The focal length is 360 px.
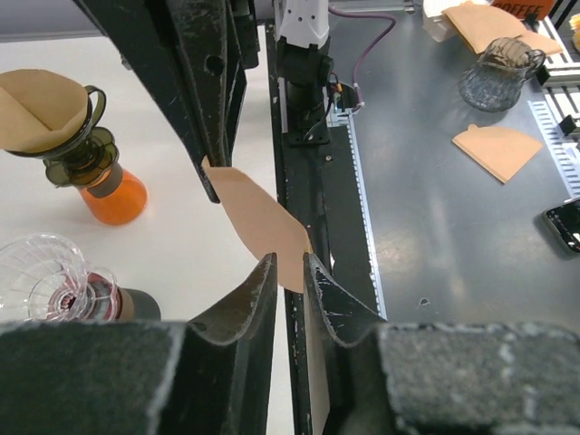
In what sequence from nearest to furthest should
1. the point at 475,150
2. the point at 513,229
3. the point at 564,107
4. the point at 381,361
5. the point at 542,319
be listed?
the point at 381,361
the point at 542,319
the point at 513,229
the point at 475,150
the point at 564,107

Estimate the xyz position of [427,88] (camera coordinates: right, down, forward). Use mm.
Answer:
(257, -252, 674)

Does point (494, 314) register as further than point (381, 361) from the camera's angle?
Yes

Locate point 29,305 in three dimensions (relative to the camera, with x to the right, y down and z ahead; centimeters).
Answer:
(-26.2, 8.5, 34.8)

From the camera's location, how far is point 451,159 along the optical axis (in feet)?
1.984

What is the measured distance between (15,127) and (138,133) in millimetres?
254

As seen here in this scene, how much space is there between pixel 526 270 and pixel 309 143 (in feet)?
1.282

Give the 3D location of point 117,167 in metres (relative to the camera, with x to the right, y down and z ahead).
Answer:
(-0.244, -0.074, 0.489)

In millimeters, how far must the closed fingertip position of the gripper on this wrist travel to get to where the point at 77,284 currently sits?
313

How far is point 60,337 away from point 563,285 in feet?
2.097

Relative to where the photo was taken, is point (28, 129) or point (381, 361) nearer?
point (381, 361)

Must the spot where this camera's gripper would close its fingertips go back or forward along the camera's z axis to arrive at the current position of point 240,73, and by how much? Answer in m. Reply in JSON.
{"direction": "forward", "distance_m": 0.060}

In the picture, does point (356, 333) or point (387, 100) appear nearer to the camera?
point (356, 333)

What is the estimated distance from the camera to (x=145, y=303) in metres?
0.481

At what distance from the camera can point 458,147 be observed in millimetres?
615

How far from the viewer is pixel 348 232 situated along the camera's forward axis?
549 millimetres

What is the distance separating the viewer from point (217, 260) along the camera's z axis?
534mm

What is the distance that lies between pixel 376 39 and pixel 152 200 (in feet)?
1.805

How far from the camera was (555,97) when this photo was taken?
2.175 ft

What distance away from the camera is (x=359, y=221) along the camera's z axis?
55.7cm

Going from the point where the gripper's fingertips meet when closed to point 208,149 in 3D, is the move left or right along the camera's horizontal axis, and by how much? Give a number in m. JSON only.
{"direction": "left", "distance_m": 0.042}

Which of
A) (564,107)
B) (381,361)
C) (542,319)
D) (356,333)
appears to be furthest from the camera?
(564,107)

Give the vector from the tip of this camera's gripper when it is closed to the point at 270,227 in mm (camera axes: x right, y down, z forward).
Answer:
(-10, -14, 40)

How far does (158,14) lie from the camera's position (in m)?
0.139

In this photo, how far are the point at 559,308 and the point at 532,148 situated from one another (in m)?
0.279

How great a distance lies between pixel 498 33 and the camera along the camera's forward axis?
65.3 cm

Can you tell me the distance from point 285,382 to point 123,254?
0.307 metres
